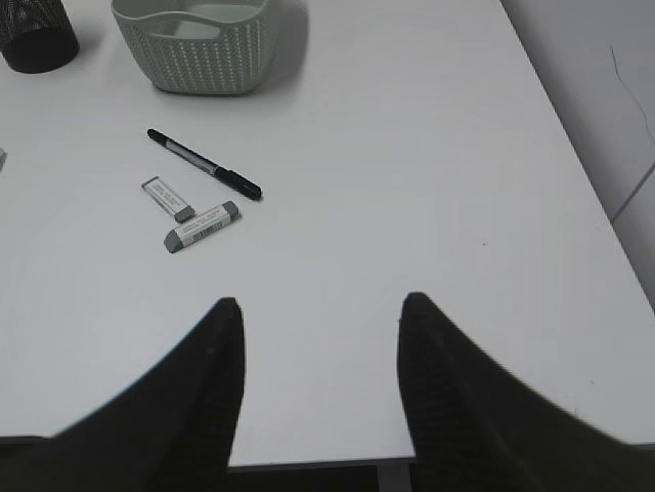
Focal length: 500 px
Query: Depth reading at the point at (x=238, y=139)? Answer in meters. Format: JSON
Result: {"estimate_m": 0.487}
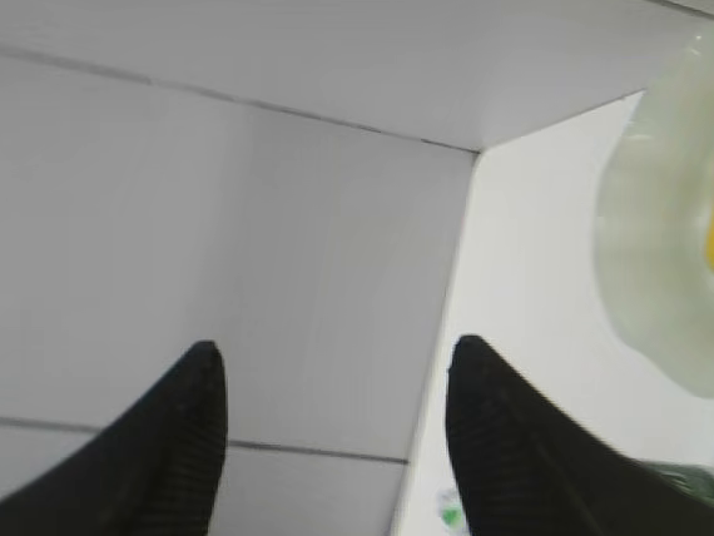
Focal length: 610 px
Query: Depth reading at the point at (x=217, y=226)? Answer in meters. Format: JSON
Result: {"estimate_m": 0.637}
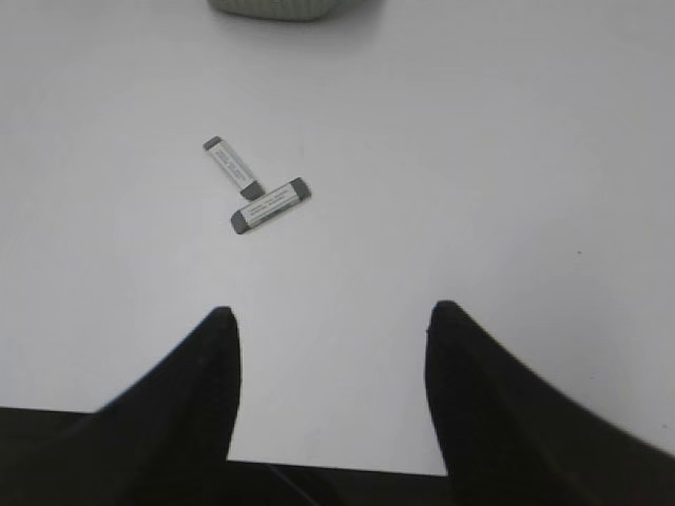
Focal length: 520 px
Query: Depth reading at the point at (x=386, y=34)? Answer in meters. Format: JSON
Result: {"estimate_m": 0.448}
